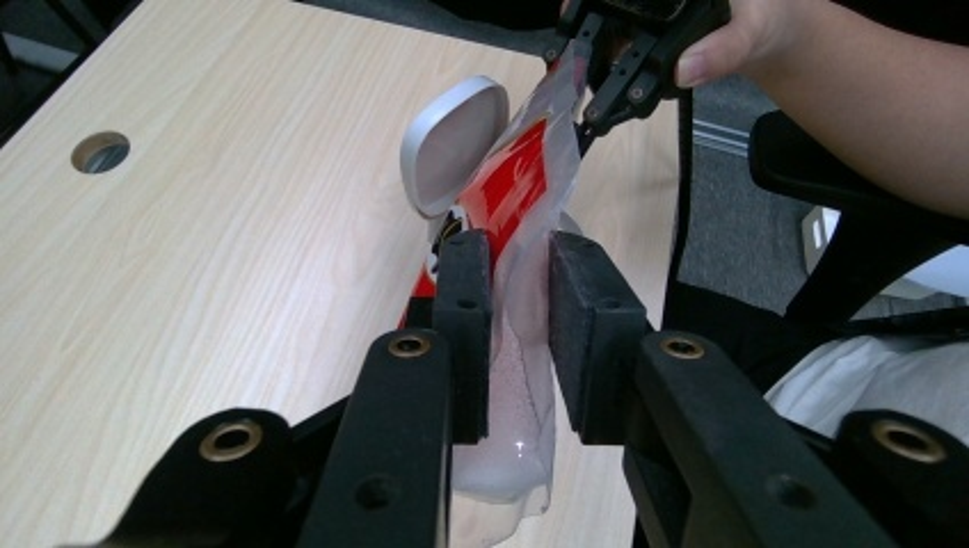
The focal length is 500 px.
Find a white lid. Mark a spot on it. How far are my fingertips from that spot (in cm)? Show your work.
Where the fingertips would meet: pixel (528, 282), depth ≈ 11.2 cm
White lid: pixel (455, 131), depth ≈ 26.5 cm
Forward = object depth − fingertip depth = 26.5 − 11.2 = 15.3 cm
Right of the fingertips ≈ -2.5 cm
Down from the fingertips ≈ -7.8 cm
Total distance = √(forward² + right² + down²) = √(15.3² + (-2.5)² + (-7.8)²) = 17.4 cm
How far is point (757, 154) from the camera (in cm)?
40.9
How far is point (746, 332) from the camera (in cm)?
47.2
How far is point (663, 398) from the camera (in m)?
0.07
